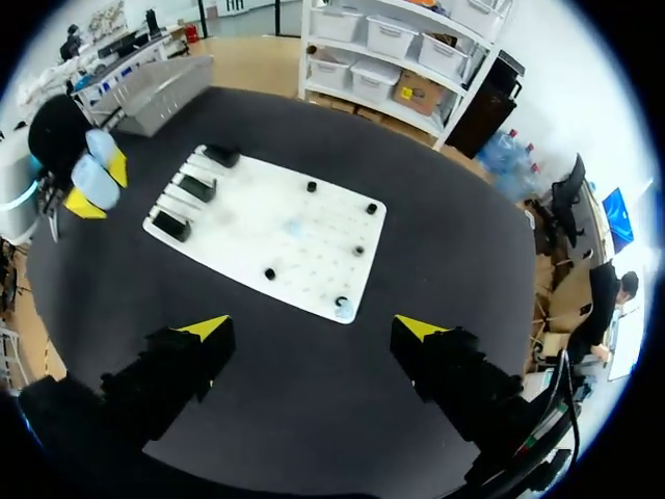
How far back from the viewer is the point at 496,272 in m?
0.268

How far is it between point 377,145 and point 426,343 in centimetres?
33.0

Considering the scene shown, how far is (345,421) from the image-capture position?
0.183 meters

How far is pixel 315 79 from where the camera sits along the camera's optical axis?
1340 mm

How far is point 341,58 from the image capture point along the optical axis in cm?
116.2

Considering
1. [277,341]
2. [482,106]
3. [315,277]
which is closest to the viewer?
[277,341]

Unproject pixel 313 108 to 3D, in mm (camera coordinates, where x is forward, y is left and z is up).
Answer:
(354, 12, 249)

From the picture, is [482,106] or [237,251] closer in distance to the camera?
[237,251]

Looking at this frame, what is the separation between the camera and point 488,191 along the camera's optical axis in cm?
32.9

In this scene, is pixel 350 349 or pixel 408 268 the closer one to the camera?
pixel 350 349

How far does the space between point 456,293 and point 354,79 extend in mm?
1532

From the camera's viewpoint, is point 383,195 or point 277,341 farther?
point 383,195

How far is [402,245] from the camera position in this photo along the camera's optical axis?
0.265 metres

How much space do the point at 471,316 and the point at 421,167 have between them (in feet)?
0.799

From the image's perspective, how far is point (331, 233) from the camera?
255mm

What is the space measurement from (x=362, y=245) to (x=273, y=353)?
0.512ft

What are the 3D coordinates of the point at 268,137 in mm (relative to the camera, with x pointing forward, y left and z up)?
(313, 81, 166)

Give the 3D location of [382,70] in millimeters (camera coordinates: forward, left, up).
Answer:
(1171, -453, 1240)

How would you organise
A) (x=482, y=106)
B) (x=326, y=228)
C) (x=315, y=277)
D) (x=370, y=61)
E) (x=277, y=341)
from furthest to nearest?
(x=370, y=61), (x=482, y=106), (x=326, y=228), (x=315, y=277), (x=277, y=341)

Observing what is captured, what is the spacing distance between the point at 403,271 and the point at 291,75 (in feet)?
7.317

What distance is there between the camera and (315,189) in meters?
0.268

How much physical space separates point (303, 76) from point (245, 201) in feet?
5.259

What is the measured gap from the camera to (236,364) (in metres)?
0.195
